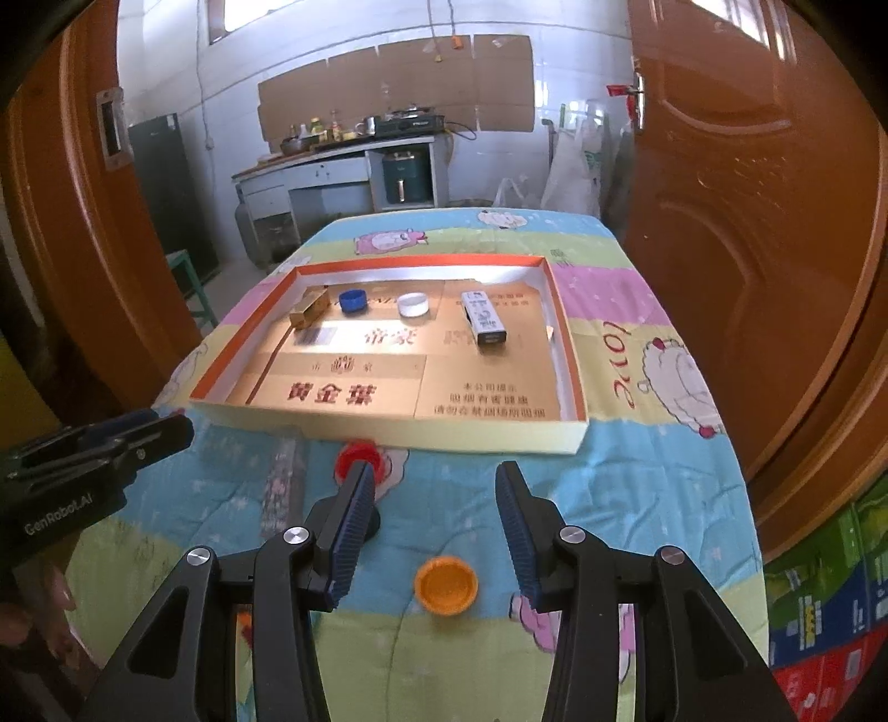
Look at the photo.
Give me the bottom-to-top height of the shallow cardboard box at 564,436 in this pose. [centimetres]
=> 3.1 centimeters.
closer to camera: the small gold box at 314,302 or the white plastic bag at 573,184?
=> The small gold box.
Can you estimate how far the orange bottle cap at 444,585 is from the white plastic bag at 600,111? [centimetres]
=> 227.4 centimeters.
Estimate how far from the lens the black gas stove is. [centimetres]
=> 125.7 centimeters.
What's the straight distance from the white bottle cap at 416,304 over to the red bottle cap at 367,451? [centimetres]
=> 16.2 centimeters.
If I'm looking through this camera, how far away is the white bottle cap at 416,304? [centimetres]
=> 32.0 centimeters.
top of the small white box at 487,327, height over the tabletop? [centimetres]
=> 1.8 centimeters.
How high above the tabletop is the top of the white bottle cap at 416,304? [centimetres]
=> 1.6 centimeters.
